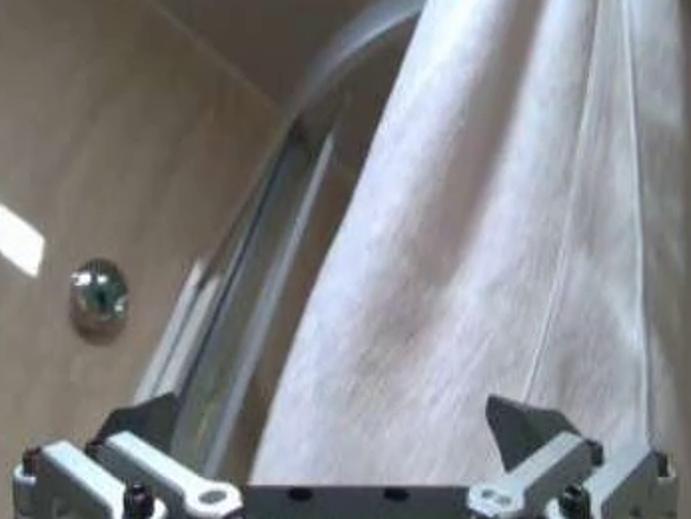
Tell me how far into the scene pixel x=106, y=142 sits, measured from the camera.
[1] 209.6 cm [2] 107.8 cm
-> [2] 107.8 cm
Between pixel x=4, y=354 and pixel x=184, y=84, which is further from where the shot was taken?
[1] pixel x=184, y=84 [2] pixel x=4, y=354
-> [1] pixel x=184, y=84
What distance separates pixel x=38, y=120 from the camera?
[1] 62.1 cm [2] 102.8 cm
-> [2] 102.8 cm
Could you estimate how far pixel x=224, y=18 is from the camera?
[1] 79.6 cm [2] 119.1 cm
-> [2] 119.1 cm
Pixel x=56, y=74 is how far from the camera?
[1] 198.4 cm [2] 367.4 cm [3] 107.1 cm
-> [3] 107.1 cm
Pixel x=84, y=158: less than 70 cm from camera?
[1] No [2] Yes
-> [1] No
